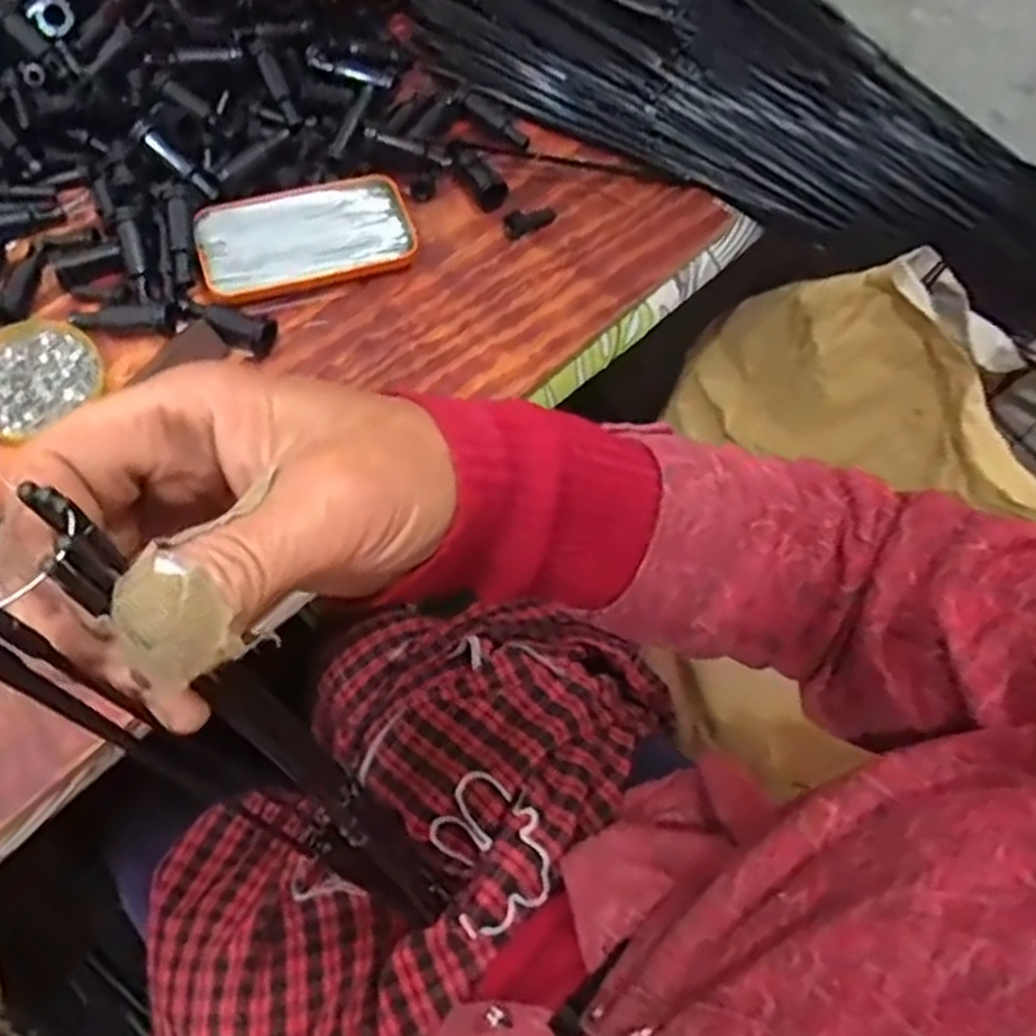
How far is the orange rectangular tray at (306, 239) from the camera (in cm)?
57.2
